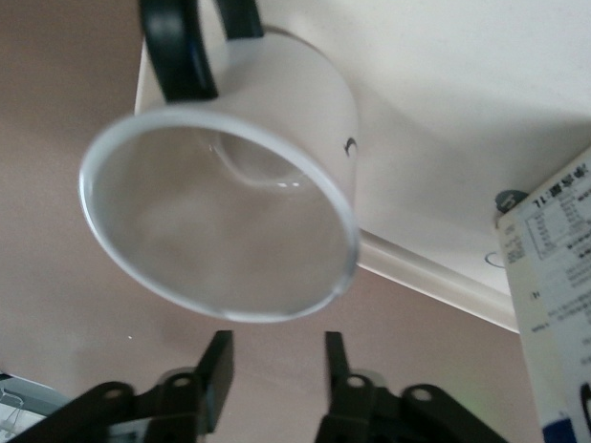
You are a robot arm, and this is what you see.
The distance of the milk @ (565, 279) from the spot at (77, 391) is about 64.9 centimeters.
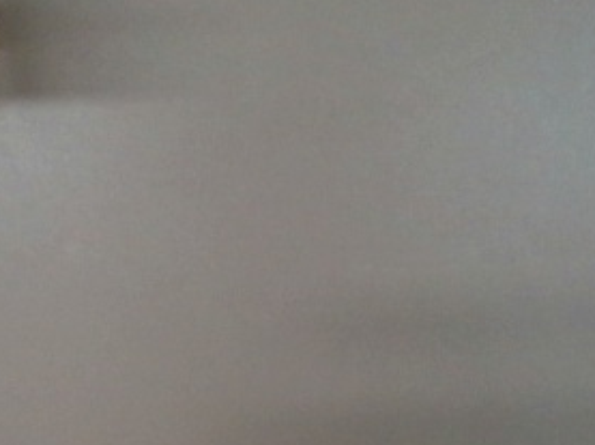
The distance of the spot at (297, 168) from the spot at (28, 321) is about 22.4 centimeters.
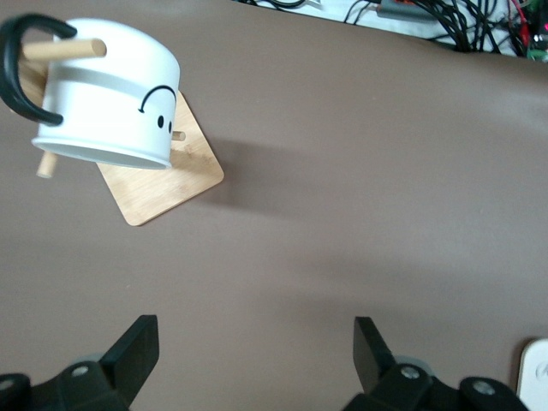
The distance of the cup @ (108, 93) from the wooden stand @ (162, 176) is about 28.7 centimeters.
